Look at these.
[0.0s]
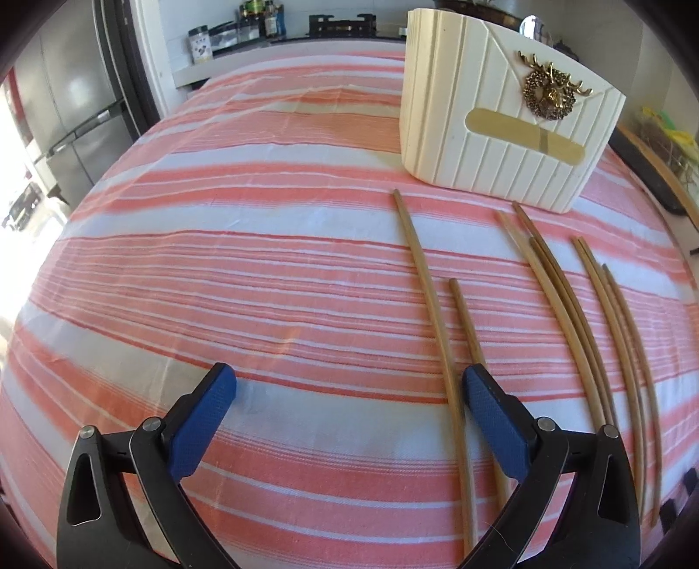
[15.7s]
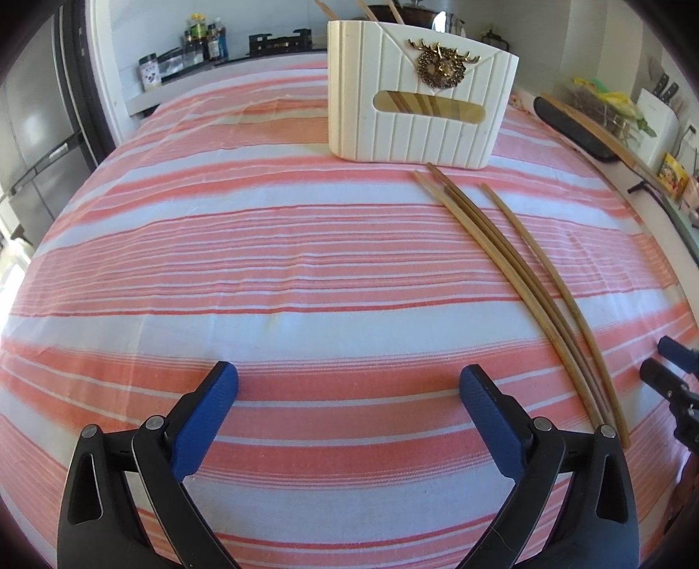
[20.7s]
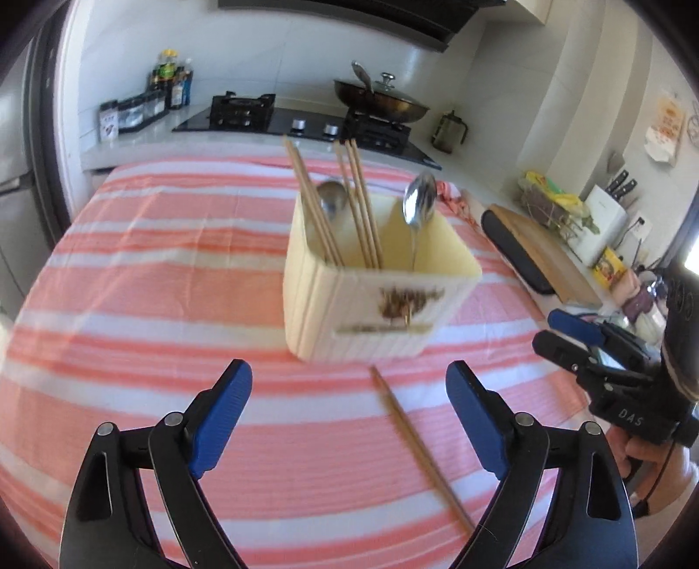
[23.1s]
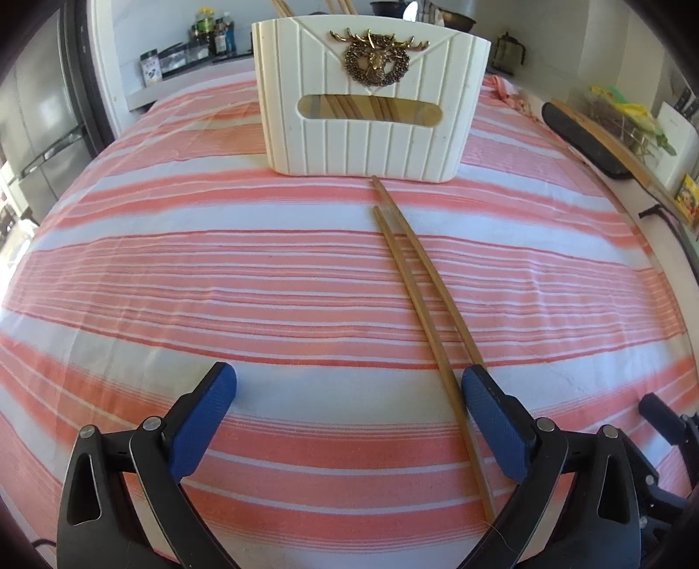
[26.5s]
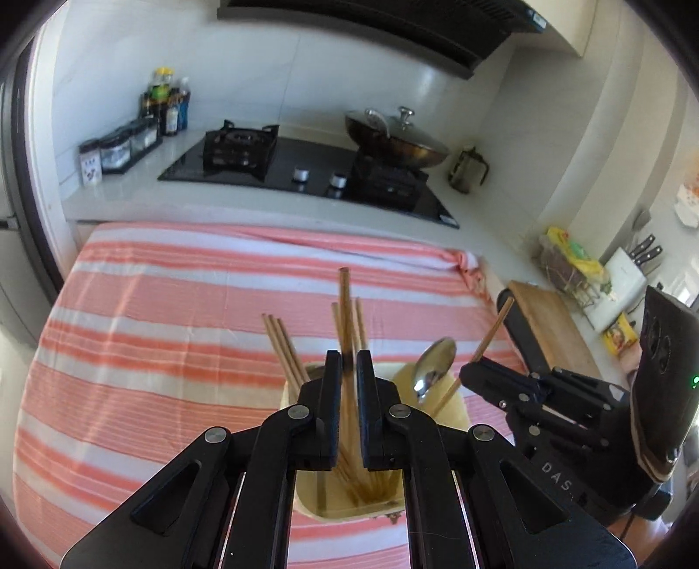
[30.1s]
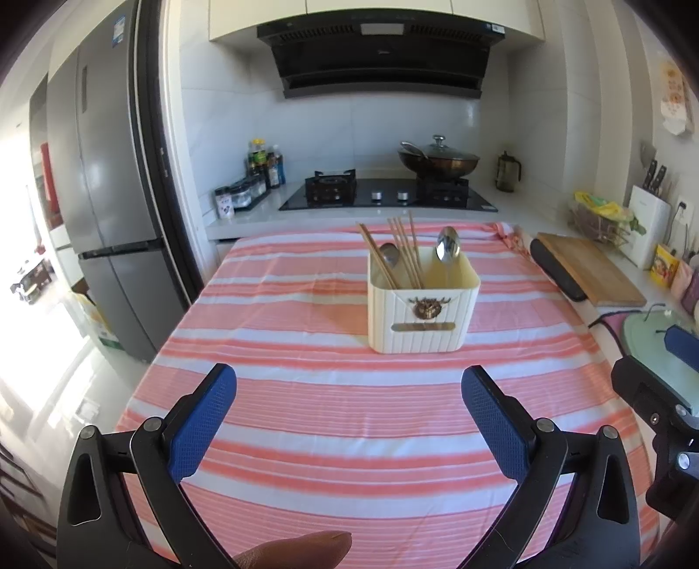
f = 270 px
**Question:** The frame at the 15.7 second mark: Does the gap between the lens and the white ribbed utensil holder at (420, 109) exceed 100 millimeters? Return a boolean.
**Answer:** True

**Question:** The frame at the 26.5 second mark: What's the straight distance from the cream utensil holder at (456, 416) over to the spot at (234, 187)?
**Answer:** The distance is about 556 millimeters.

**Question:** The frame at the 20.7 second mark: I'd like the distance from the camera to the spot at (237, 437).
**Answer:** Roughly 188 millimeters from the viewpoint.

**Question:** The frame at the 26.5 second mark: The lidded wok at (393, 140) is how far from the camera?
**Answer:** Roughly 564 millimeters.

